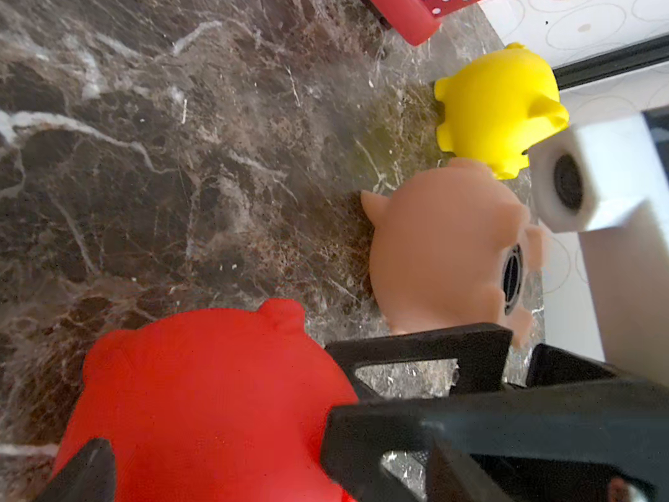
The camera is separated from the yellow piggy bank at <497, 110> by 41.4 cm.
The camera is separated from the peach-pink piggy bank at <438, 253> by 27.5 cm.
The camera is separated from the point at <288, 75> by 26.7 cm.
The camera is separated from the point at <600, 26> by 73.5 cm.
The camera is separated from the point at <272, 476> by 10.4 cm.
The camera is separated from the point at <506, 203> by 28.1 cm.
